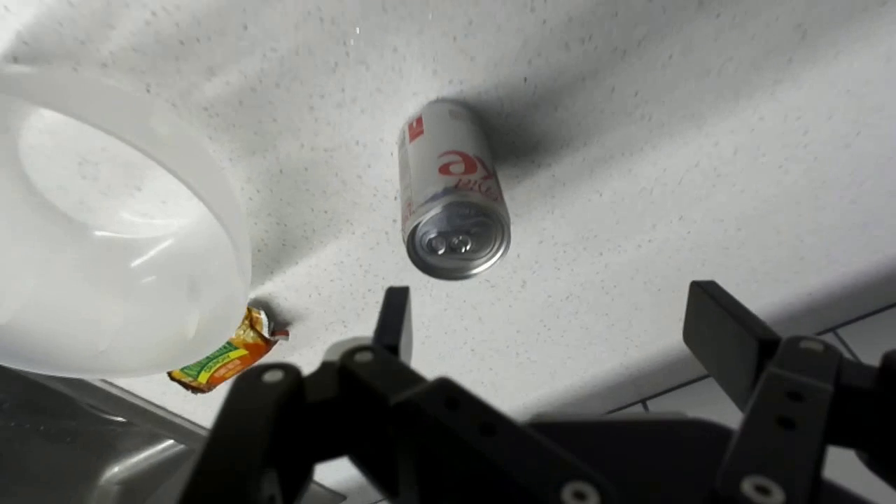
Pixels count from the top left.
width across the can = 0.052 metres
